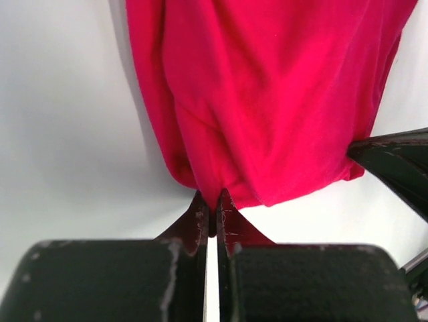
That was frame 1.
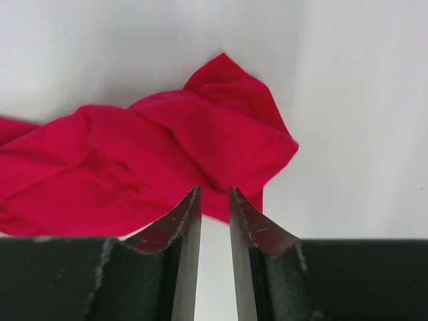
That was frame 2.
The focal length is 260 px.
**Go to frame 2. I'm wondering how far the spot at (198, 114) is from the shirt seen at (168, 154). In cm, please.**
~3.7 centimeters.

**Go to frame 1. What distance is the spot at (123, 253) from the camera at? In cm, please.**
~3.3 centimeters.

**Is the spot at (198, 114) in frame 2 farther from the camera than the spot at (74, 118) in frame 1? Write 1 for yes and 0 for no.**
1

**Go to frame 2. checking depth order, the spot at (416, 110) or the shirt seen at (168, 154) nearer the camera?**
The shirt seen at (168, 154).

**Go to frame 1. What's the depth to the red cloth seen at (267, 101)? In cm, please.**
~14.2 centimeters.

